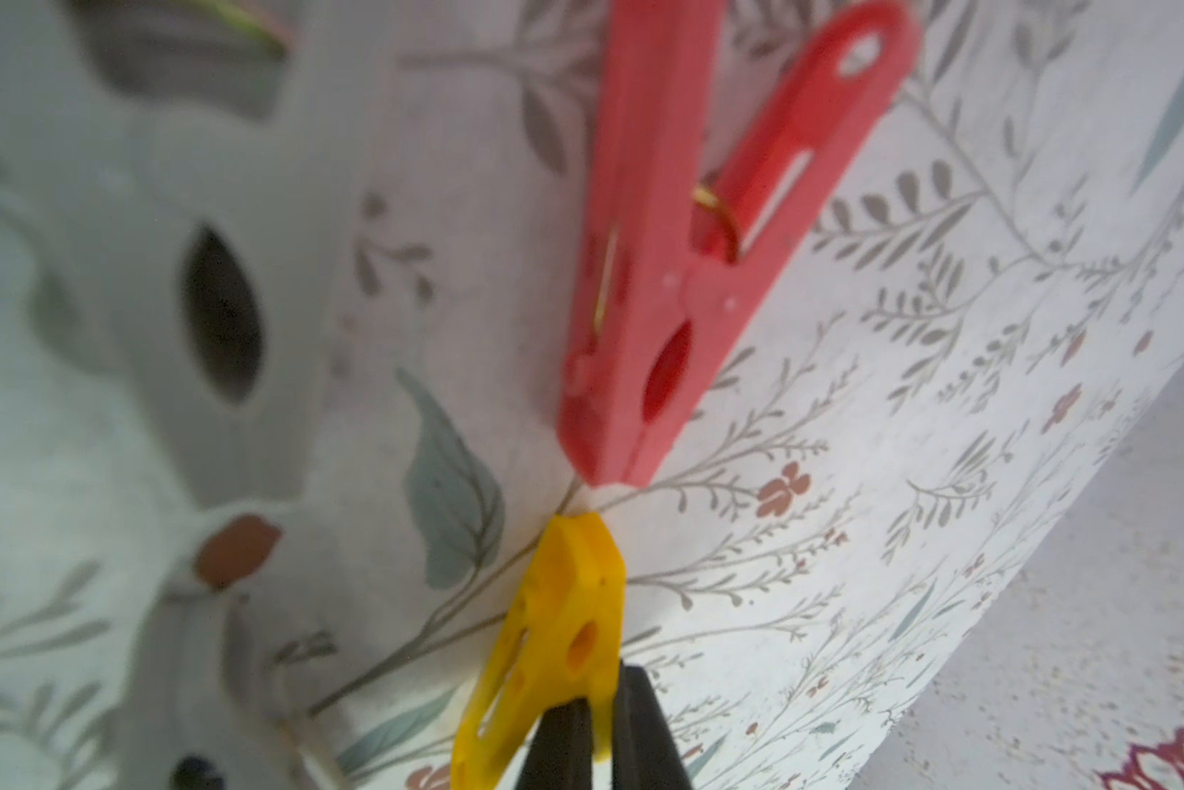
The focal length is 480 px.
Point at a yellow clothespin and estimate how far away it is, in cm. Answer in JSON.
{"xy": [574, 590], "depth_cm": 6.8}
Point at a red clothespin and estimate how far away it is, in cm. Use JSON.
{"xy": [634, 223], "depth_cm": 4.5}
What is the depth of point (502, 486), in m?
0.066
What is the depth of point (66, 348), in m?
0.039
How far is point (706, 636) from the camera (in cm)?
11.9
